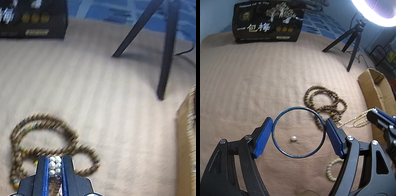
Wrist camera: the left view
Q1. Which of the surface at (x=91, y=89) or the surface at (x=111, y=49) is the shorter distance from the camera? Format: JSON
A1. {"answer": "surface at (x=91, y=89)"}

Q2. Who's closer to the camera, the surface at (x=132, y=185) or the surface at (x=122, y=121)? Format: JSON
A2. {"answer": "surface at (x=132, y=185)"}

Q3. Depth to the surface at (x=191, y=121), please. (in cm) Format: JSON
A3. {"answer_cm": 19.3}

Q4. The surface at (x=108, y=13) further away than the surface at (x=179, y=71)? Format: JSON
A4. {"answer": true}

